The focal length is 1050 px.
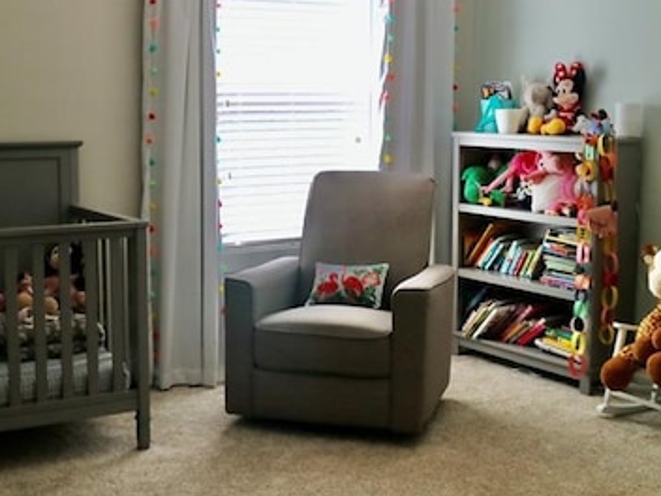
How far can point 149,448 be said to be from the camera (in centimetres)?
365

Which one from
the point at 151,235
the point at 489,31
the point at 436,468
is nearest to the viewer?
the point at 436,468

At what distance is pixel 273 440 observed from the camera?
374 cm

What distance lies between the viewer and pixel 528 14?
16.4 ft

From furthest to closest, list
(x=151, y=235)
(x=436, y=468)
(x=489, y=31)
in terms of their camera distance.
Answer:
1. (x=489, y=31)
2. (x=151, y=235)
3. (x=436, y=468)

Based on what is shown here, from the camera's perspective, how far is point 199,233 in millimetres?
4434

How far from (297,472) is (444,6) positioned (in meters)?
2.56

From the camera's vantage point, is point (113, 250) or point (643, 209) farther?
point (643, 209)

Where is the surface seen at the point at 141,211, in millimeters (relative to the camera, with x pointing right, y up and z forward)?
(-792, 154, 4348)

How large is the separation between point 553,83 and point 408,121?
0.68 meters

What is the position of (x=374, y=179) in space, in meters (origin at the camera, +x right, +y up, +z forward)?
(0.18, 0.29, 4.39)

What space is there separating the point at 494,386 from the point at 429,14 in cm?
177

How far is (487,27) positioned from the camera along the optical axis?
523cm

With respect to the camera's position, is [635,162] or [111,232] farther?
[635,162]

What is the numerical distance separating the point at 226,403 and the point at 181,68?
1.40 metres

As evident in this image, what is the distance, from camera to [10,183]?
4048mm

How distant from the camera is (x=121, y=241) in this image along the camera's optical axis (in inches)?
140

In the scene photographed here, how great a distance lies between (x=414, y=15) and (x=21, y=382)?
2.57m

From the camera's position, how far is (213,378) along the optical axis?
447 cm

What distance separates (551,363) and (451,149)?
46.6 inches

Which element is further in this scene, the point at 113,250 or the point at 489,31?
the point at 489,31

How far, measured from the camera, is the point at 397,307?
3694 mm

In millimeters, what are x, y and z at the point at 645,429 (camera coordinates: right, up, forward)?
(1161, -671, 3962)
